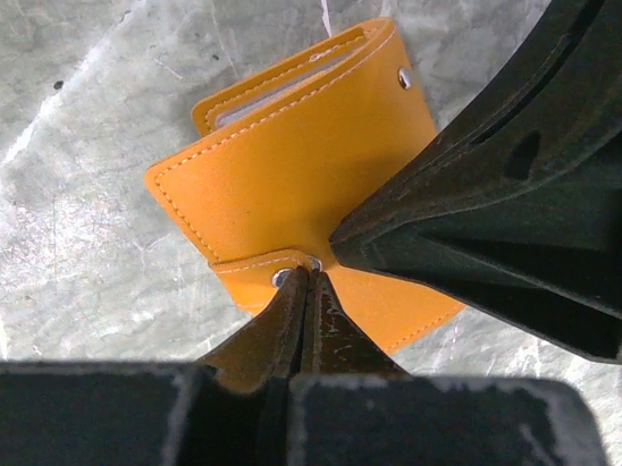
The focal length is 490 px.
**Quick one: depth of point (x=548, y=262)? Roughly is fine. Say it as you would aloud.**
one hundred four millimetres

**Give the depth of point (x=280, y=333) relative to the camera. Roughly is fine. Say it as you would aloud.**
ninety-four millimetres

**Is point (x=161, y=287) in excess of 97 millimetres from the lens?**
yes

**Can you measure point (x=279, y=163) to point (x=295, y=311)? Roughly is fine. Say it as you would aloud.**
forty-seven millimetres

**Work out how far point (x=397, y=5) is from the camera's viewpoint. Roughly is fine. Say it as you would aloud.**
one hundred forty-five millimetres

**What distance separates point (x=159, y=274) from the camera? Roughly is fine. Say it as you would aloud.**
one hundred seventy-eight millimetres

